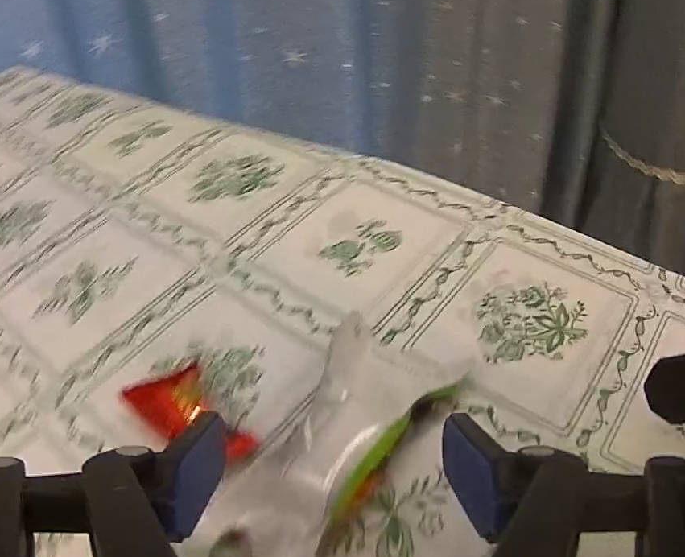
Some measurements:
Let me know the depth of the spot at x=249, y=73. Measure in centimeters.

~75.7 centimeters

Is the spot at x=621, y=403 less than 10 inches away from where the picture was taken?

yes

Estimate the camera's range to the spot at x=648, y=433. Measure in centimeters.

~19.9 centimeters

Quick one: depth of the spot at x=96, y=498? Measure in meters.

~0.081 meters

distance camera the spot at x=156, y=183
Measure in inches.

~12.9 inches

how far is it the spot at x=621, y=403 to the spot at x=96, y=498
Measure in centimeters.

~19.5 centimeters

